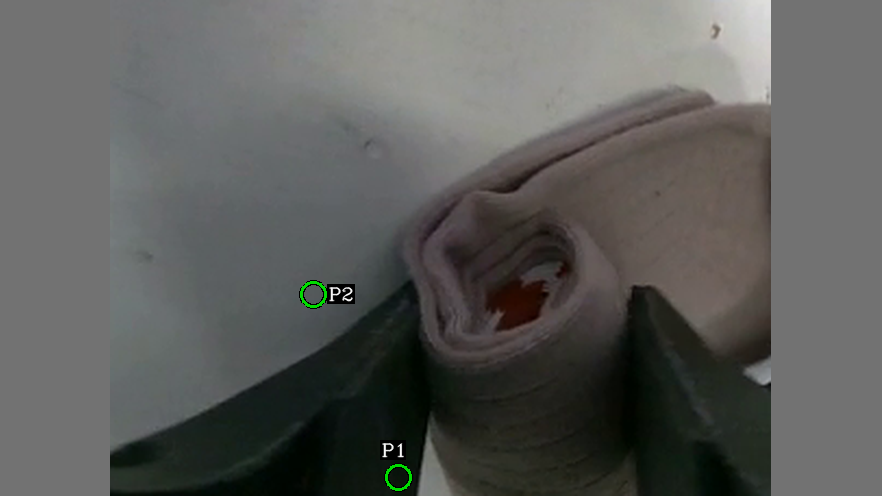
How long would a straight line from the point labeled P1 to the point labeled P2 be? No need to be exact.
About 4 centimetres
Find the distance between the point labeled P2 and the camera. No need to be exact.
About 14 centimetres
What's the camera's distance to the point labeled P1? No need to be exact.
About 12 centimetres
